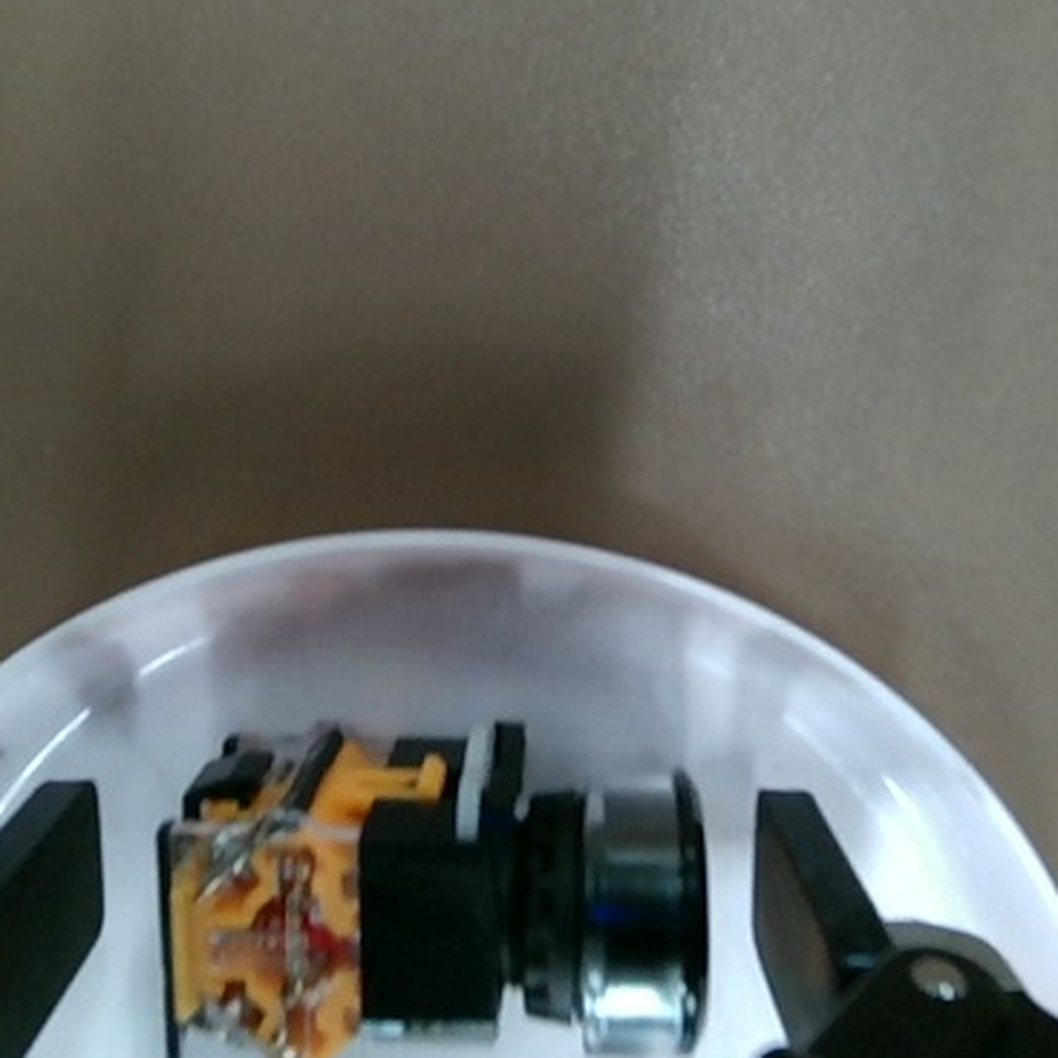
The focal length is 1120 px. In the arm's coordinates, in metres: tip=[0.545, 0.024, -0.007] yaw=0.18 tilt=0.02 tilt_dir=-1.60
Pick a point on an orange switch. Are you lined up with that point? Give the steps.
Orange switch: at (422, 929)
Going straight down, the gripper lands at: (438, 817)
Gap right in the picture ≈ 0.000 m
Gap up in the picture ≈ 0.001 m
Picture right, in the arm's axes = (cos(yaw), sin(yaw)) = (cos(0.18), sin(0.18)) = (0.984, 0.179)
Picture up, in the arm's axes = (-sin(yaw), cos(yaw)) = (-0.179, 0.984)
Move = gap right × picture right + gap up × picture up = 0.000 × (0.984, 0.179) + 0.001 × (-0.179, 0.984) = (0.000, 0.001) m
New position = tip + move = (0.545, 0.024) + (0.000, 0.001) = (0.545, 0.025) m
Distance to move = √(0.000² + 0.001²) = 0.001 m
Lined up (within 0.02 m)? 0.001 < 0.02, so yes
